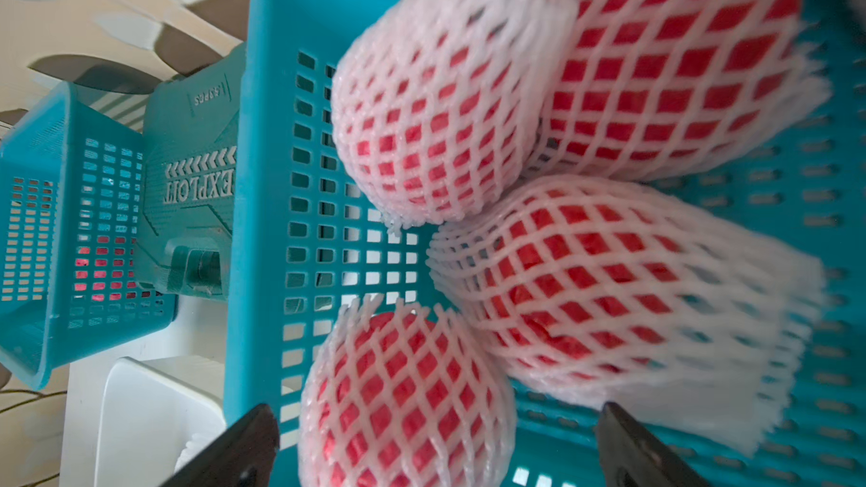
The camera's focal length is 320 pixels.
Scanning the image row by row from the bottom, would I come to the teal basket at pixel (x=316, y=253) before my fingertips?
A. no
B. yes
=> A
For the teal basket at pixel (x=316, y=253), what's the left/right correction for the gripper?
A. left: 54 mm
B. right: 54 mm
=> A
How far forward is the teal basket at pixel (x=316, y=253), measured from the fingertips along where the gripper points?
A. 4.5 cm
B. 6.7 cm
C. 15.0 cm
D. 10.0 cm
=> B
